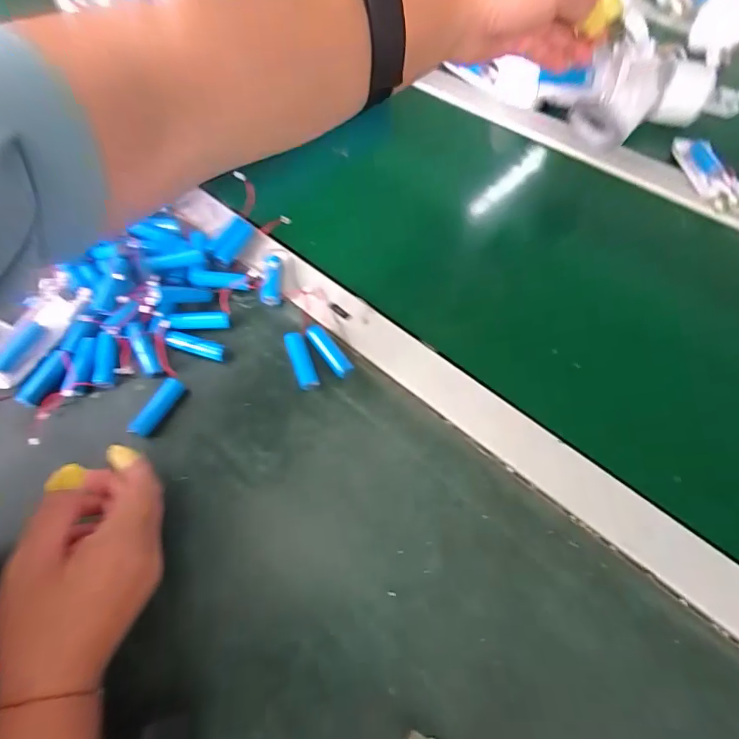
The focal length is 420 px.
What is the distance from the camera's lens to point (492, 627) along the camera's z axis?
0.875ft

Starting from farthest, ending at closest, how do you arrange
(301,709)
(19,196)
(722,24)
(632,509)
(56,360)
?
(722,24) → (56,360) → (632,509) → (301,709) → (19,196)

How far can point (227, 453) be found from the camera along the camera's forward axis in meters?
0.327

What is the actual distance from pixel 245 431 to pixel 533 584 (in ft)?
0.762

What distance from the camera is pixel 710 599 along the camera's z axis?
0.873 feet

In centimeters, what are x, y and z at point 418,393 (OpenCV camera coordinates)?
(4.0, 1.9, 34.3)

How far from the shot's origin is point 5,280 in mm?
178

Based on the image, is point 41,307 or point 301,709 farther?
point 41,307

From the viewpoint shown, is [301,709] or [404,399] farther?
[404,399]

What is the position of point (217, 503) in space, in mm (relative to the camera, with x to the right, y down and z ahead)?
(-111, 98, 308)

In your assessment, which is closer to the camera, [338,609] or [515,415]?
[338,609]

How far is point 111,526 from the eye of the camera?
0.820 ft

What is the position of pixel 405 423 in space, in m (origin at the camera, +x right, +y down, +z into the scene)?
(0.028, 0.043, 0.333)

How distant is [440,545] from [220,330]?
25.5 centimetres

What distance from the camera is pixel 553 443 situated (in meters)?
0.320

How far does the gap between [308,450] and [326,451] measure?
1.4cm

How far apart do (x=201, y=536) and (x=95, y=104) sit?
263 millimetres

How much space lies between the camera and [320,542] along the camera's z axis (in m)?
0.294

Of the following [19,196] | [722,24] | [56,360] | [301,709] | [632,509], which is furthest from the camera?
[722,24]

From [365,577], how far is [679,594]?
0.202m

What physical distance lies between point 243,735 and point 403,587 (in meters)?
0.123

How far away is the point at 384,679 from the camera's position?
256mm

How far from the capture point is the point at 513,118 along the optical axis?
49.6cm
